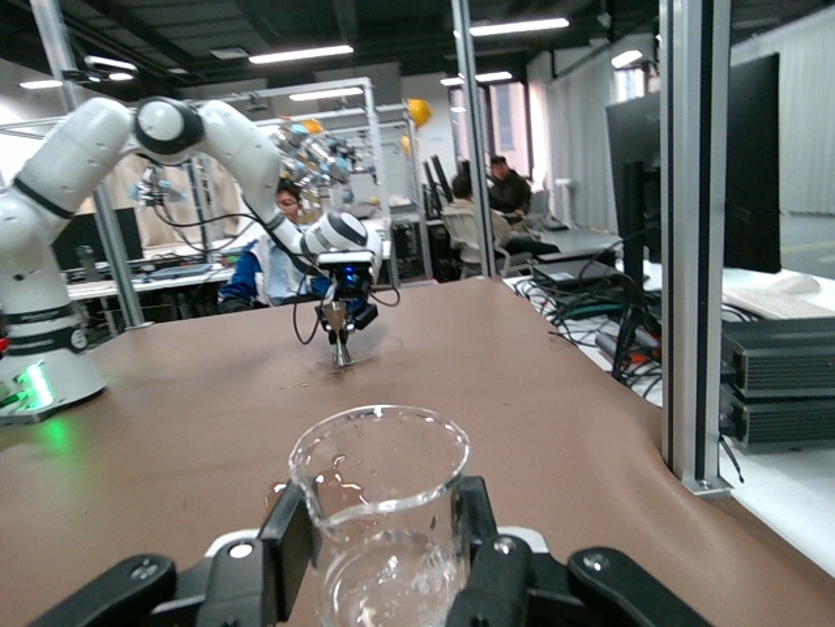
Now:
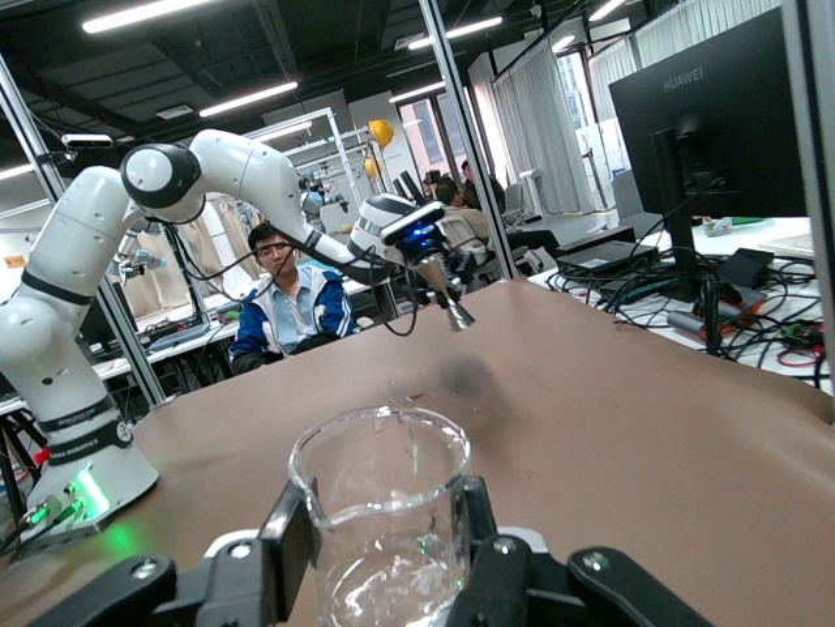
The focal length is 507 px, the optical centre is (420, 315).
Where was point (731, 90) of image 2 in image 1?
hidden
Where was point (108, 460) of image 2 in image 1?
[59, 361]
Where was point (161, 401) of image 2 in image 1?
[138, 324]
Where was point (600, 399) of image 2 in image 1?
[498, 395]
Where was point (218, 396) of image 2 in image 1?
[189, 330]
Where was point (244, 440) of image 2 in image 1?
[192, 371]
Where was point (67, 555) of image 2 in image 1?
[3, 435]
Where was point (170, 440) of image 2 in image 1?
[131, 359]
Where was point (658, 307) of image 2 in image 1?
[595, 327]
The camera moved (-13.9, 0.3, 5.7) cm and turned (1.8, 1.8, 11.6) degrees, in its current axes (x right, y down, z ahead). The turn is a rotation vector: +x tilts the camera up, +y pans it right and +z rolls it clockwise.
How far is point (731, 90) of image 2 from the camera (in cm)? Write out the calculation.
In image 1: hidden, so can't triangulate
Depth ≈ 82.6 cm
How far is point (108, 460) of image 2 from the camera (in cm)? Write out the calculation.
In image 1: (59, 361)
Lens distortion: small
With the camera's turn undone = (59, 361) rotated by (-1.8, -1.8, -11.6) degrees = (51, 454)
Parallax in x = 51 − 108 = -57 px
Pixels from centre = 51 − 420 = -369 px
Depth = (focal length × move right − pixels from centre × move ahead) ÷ parallax = (507 × (-13.9) − (-369) × 5.7) ÷ (-57) = (-7047.3 − (-2103.3)) ÷ (-57) = -4944 ÷ (-57) = 86.7 cm
